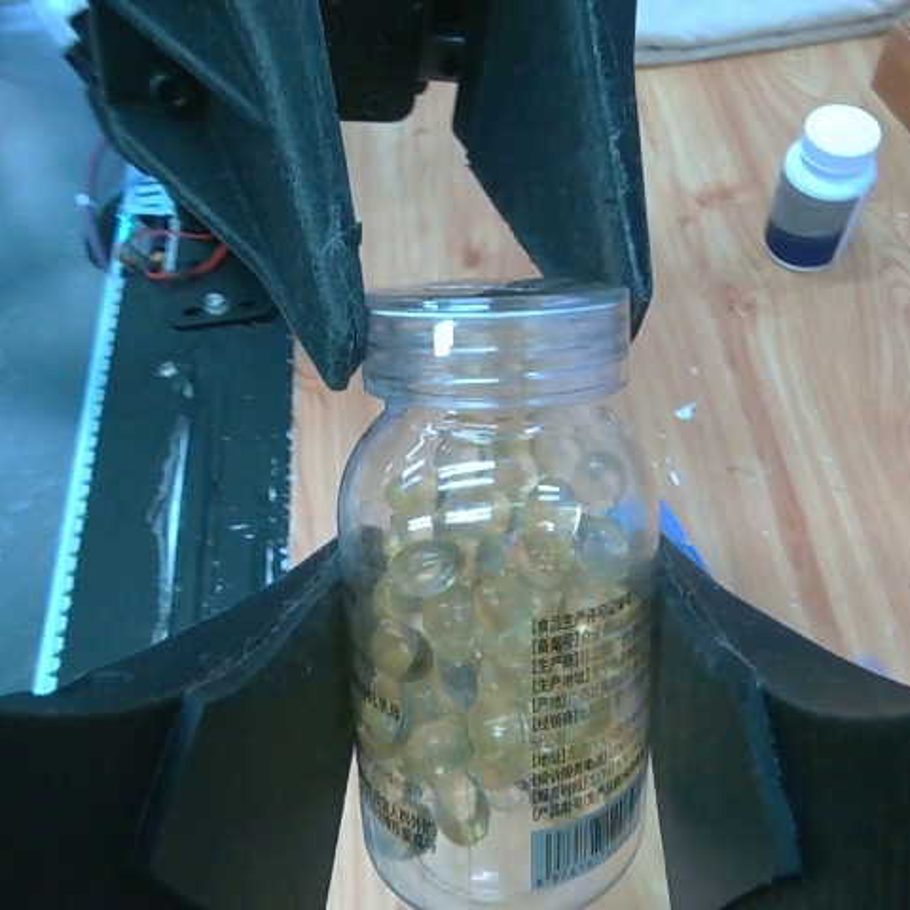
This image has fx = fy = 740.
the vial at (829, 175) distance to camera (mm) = 395
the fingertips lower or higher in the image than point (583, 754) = higher
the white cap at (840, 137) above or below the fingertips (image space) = above
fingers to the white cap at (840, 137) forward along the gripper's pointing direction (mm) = 294
